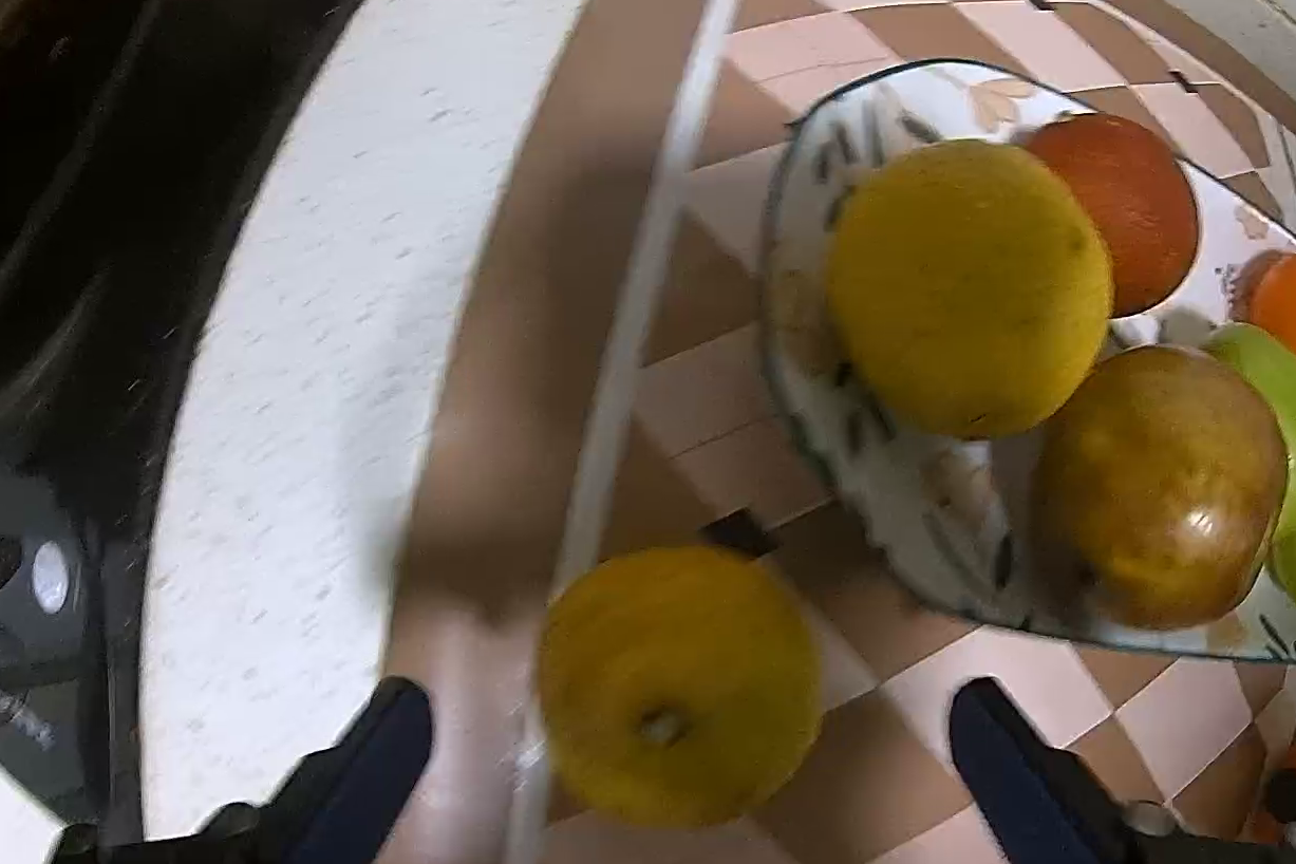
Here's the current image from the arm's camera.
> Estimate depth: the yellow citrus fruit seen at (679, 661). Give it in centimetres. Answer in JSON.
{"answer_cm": 10.2}
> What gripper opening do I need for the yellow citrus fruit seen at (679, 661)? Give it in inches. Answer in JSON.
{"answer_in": 2.1}
